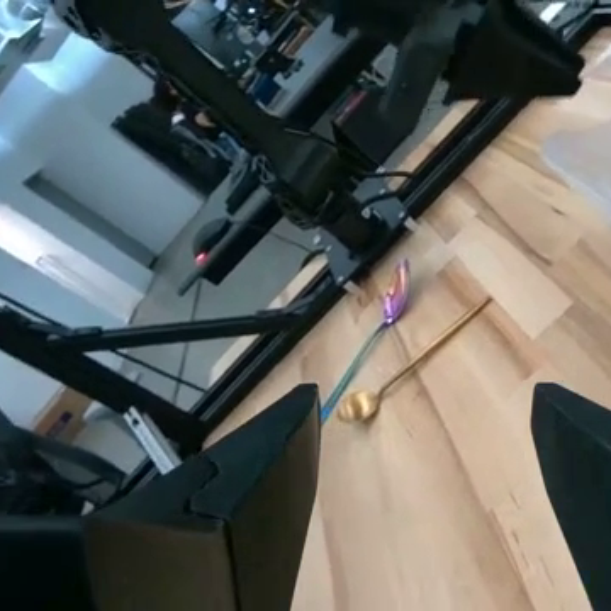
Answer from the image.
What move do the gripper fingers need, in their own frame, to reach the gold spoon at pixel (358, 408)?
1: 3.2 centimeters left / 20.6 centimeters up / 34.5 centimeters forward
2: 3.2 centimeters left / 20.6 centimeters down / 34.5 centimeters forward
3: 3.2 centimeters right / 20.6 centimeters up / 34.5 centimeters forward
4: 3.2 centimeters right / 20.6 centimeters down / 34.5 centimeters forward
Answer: 2
